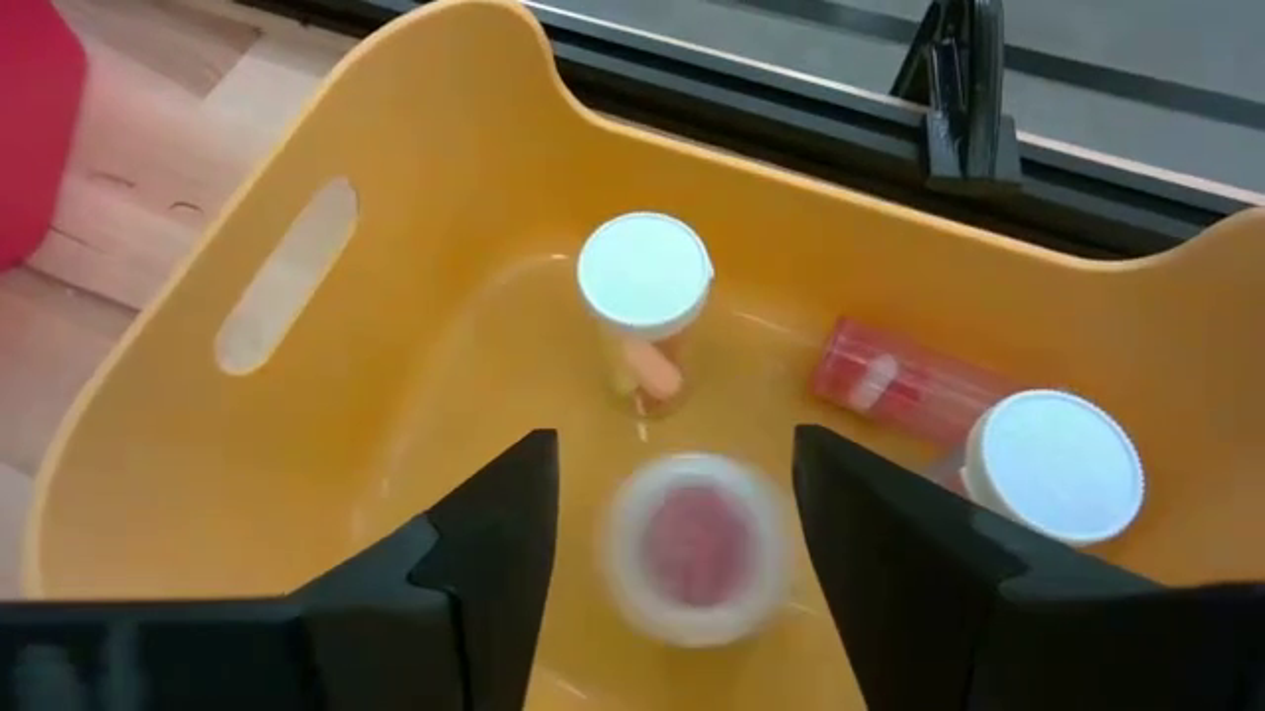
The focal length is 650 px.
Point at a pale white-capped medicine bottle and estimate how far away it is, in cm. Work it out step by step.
Location: (643, 265)
Edges: (600, 328), (705, 294)
Apparent size = sqrt((705 - 600)^2 + (328 - 294)^2) = 110 px
Real size ≈ 2.2 cm
Depth = focal length * real size / apparent size = 650 * 2.2 / 110 = 13.0 cm
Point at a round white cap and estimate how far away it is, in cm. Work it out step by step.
Location: (686, 625)
Edges: (687, 454), (700, 647)
Apparent size = sqrt((700 - 687)^2 + (647 - 454)^2) = 193 px
Real size ≈ 4.6 cm
Depth = focal length * real size / apparent size = 650 * 4.6 / 193 = 15.5 cm
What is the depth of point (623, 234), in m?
0.131
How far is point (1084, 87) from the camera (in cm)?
125.2
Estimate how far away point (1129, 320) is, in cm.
13.6
